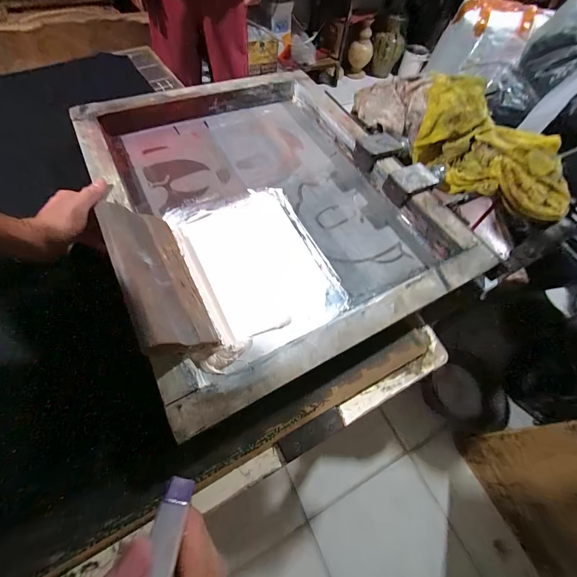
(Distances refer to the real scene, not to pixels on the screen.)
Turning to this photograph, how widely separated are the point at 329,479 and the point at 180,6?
5.889 ft

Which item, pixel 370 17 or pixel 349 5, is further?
pixel 370 17

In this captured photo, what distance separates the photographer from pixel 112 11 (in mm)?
1178

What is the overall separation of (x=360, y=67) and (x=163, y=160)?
7.985 feet

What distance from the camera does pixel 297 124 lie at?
0.59 m

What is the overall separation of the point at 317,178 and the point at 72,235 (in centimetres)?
39.8

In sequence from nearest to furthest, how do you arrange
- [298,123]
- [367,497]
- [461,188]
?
1. [461,188]
2. [298,123]
3. [367,497]

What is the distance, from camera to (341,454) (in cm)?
94.5

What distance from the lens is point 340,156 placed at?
54.6 centimetres

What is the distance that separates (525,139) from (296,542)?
45.19 inches

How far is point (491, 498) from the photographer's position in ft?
2.83

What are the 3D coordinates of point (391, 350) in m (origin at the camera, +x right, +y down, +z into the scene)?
(0.136, 0.081, 0.365)

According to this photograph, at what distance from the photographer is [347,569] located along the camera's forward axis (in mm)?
777

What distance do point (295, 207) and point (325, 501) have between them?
0.92 meters

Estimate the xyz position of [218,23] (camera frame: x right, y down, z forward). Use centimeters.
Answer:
(-29.2, -110.0, 109.0)

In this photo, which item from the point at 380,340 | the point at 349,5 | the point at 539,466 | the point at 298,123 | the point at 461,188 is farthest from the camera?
the point at 349,5

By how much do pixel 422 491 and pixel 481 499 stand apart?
17.3 cm

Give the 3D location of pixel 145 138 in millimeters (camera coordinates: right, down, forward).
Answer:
(-277, -290, 512)

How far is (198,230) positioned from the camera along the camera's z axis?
42.6cm

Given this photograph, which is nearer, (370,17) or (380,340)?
(380,340)

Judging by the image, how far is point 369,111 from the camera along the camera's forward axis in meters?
0.60

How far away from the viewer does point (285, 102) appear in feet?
2.04

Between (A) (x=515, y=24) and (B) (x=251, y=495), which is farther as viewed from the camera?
(A) (x=515, y=24)
